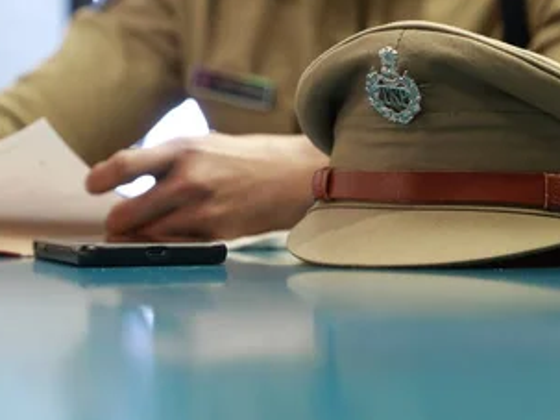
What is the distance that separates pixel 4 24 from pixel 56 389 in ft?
6.08

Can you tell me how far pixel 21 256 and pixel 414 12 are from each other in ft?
1.47

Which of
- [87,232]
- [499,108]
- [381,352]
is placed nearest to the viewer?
[381,352]

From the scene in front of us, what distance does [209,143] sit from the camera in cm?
66

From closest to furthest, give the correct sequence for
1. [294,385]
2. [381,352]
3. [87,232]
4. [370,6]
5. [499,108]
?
[294,385] → [381,352] → [499,108] → [87,232] → [370,6]

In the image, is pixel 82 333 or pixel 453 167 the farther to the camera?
pixel 453 167

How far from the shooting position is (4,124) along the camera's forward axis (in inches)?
41.3

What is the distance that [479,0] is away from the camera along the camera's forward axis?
0.86 m

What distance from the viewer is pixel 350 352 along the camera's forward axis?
270mm

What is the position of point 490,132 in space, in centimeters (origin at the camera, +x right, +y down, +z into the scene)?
(10, -4, 48)

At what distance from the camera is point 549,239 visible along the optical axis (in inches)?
18.8

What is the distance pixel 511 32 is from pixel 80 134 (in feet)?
1.57

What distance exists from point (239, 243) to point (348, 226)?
11 cm

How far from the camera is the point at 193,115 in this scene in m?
1.24

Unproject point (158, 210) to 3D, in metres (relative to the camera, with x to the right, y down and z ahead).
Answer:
(-0.08, 0.00, 0.63)

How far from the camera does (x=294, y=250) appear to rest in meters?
0.52

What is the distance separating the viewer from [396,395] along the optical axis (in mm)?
220

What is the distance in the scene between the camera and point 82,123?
1099 mm

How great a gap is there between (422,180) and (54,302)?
20 centimetres

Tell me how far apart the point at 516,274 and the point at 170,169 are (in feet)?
0.83

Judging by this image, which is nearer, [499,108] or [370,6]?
[499,108]

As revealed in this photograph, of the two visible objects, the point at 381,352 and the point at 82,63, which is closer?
the point at 381,352

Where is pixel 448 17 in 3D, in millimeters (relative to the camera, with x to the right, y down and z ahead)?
(139, -160, 859)
